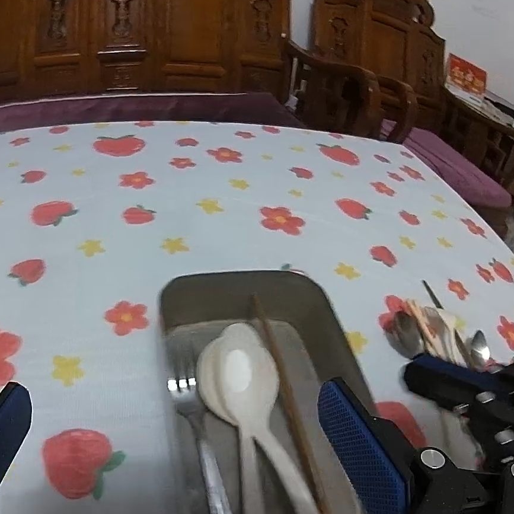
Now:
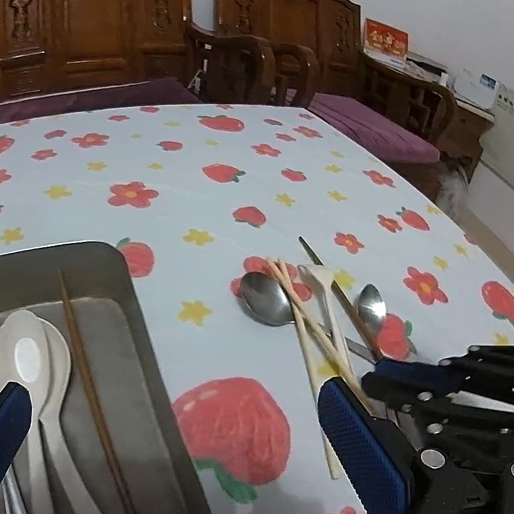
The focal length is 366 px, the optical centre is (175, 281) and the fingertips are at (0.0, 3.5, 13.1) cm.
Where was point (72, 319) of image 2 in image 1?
[271, 341]
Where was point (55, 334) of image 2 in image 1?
[264, 355]
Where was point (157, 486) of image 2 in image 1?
[338, 491]
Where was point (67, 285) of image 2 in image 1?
[261, 307]
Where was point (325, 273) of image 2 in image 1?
[447, 317]
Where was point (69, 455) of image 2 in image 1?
[288, 464]
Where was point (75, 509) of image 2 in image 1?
[296, 510]
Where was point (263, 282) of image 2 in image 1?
[405, 321]
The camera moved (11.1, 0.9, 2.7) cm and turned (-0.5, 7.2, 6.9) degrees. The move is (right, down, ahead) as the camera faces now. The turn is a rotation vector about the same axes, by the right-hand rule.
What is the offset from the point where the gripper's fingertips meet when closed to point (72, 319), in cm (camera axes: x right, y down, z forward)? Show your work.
Match in image 1: (271, 341)
Lens distortion: small
Corrected for the turn = (271, 341) rotated by (0.5, -7.2, -6.9) degrees = (229, 327)
Shift in x = 229 − 72 = 157 px
Pixels from centre = 229 − 175 = 54 px
Depth = (focal length × move right − pixels from centre × move ahead) / shift = (366 × 11.1 − 54 × 2.7) / 157 = (4062.6 − 145.8) / 157 = 3916.8 / 157 = 24.9 cm
Right of the camera ≈ -7.3 cm
Down from the camera ≈ 2.6 cm
Offset = (right, down, depth) − fingertips = (-7.3, 2.6, 24.9) − (0.0, 3.5, 13.1) = (-7.3, -0.9, 11.8) cm
If I closed now, would that point be between the fingertips? no
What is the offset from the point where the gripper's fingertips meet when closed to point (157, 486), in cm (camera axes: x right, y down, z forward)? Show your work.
Match in image 1: (338, 491)
Lens distortion: too large to triangulate
Depth by eye ≈ 18.4 cm
Right of the camera ≈ -1.0 cm
Down from the camera ≈ 11.6 cm
Offset = (right, down, depth) − fingertips = (-1.0, 11.6, 18.4) − (0.0, 3.5, 13.1) = (-1.0, 8.1, 5.3) cm
If I closed now, would that point be between the fingertips? no
